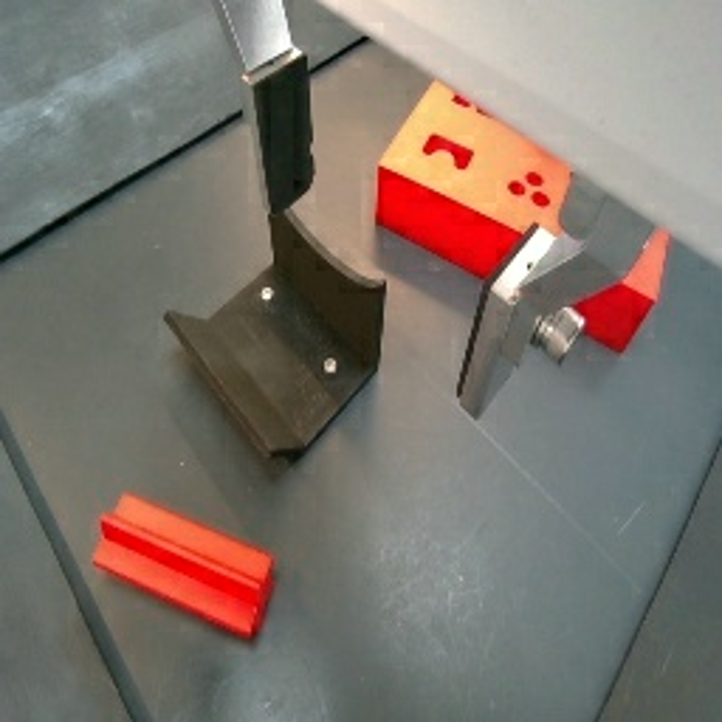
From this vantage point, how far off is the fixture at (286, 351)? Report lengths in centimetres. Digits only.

34.1

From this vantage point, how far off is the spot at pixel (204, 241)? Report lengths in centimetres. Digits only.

40.2

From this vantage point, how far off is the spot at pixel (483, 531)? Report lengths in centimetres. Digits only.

28.9

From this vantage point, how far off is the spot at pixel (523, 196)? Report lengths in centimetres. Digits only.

36.2

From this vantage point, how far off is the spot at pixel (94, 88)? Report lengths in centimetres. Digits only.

41.5

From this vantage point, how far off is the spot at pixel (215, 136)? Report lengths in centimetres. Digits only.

47.3

